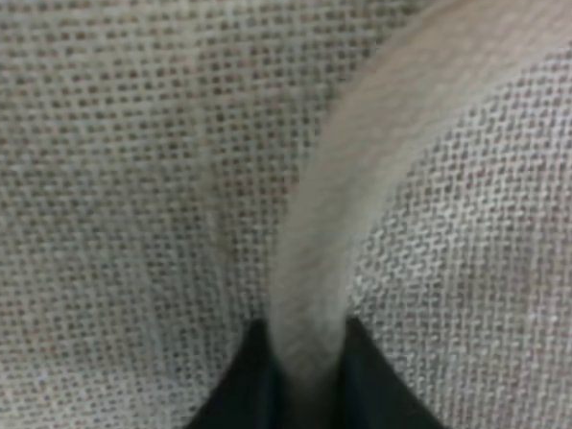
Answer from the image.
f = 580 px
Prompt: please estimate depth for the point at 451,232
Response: It's about 0.105 m away.

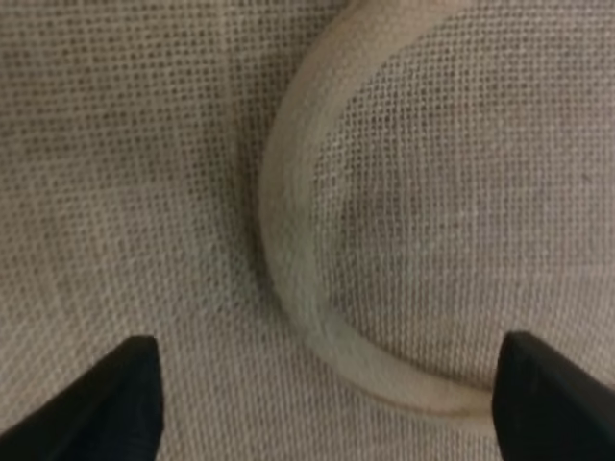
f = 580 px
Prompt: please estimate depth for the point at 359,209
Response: It's about 0.150 m away.

